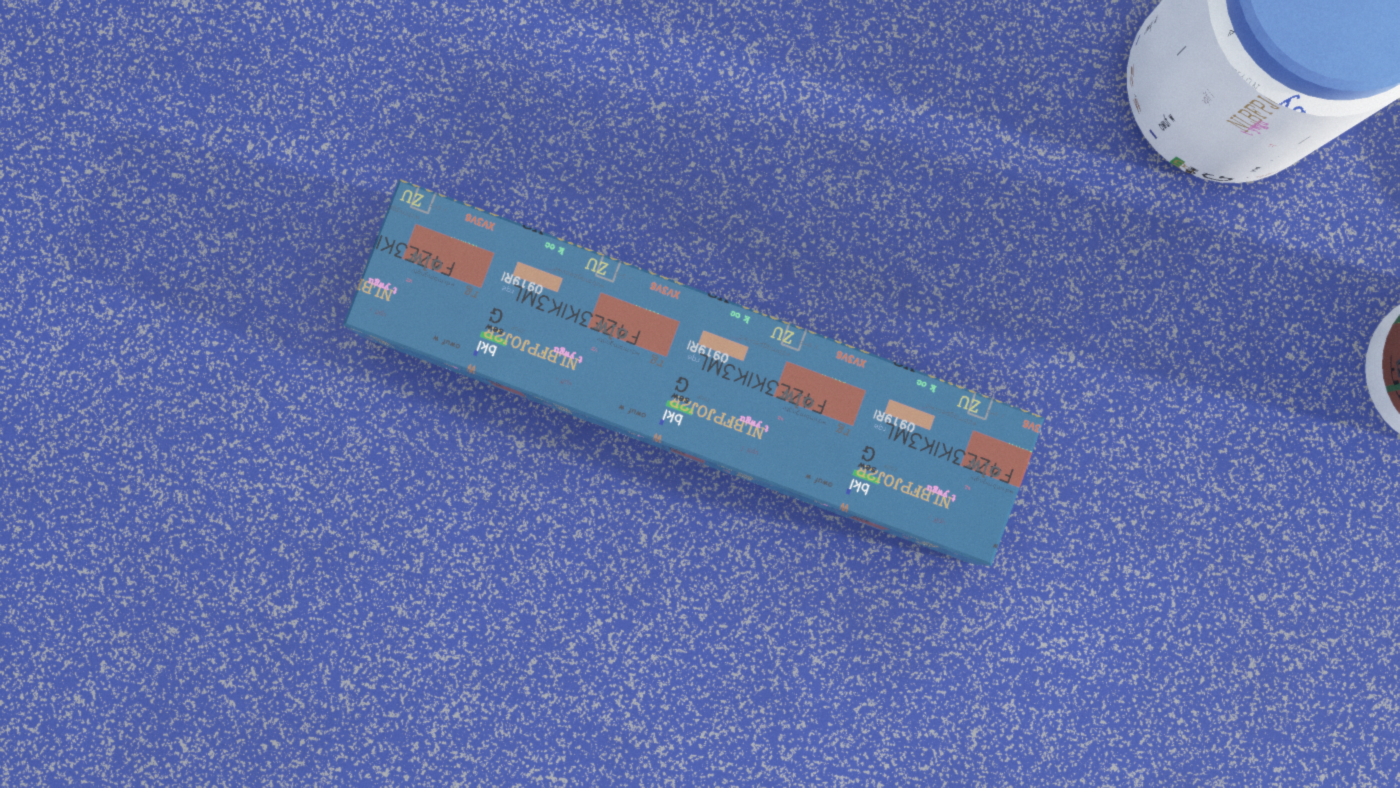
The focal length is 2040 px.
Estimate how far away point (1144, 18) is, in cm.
62.0
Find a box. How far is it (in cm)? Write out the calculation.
Pixel: (694, 374)
Edge pixels: (370, 254), (1016, 493)
Size in the image = sqrt((1016 - 370)^2 + (493 - 254)^2) = 689 px
Real size ≈ 19.3 cm
Depth = focal length * real size / size in the image = 2040 * 19.3 / 689 = 57.1 cm
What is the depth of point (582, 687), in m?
0.605
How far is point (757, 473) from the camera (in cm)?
57.0
